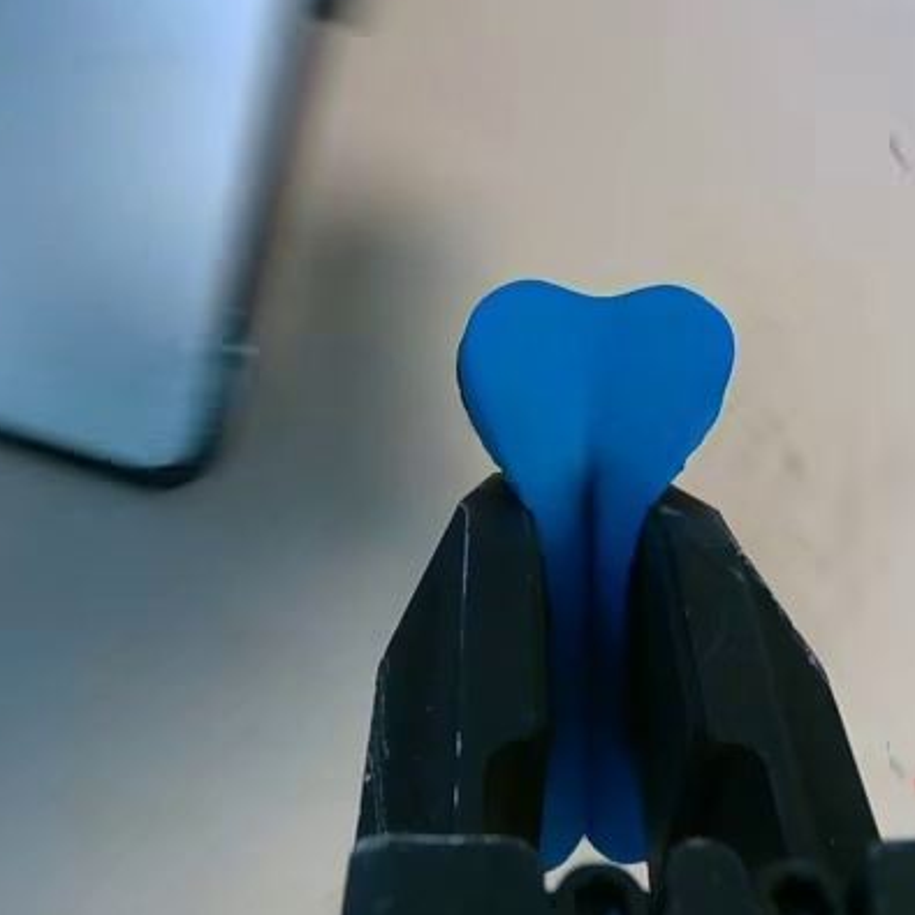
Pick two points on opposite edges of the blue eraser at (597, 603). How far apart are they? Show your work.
Real span ≈ 6.1 cm
Edges: (597, 297), (597, 844)
Span in pixels = 844 - 297 = 547 px
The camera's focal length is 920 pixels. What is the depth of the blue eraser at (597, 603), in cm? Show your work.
Distance from the camera = focal length × real span / span in pixels = 920 × 6.1 / 547 = 10.3 cm
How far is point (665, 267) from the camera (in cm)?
17.2
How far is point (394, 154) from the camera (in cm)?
16.7
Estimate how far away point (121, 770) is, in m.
0.149
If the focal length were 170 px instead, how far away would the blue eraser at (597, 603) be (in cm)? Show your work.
Distance from the camera = focal length × real span / span in pixels = 170 × 6.1 / 547 = 1.9 cm
